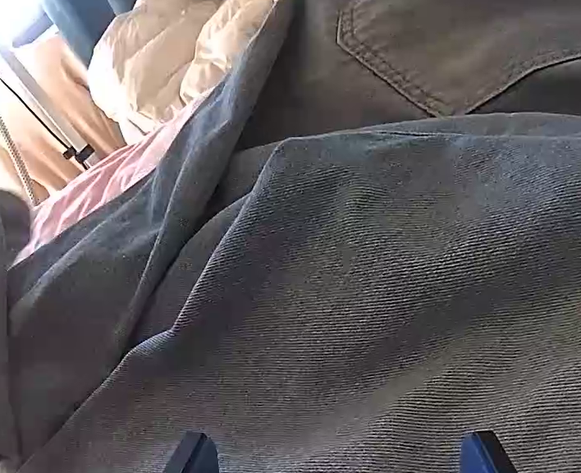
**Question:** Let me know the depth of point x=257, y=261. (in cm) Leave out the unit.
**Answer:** 17.5

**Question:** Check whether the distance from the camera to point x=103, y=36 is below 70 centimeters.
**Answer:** no

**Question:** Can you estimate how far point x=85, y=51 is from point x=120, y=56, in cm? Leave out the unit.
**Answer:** 39.5

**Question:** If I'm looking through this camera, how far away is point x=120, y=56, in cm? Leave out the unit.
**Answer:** 95.6

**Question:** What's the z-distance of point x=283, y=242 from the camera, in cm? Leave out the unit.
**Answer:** 17.2

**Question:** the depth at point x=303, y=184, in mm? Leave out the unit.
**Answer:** 171

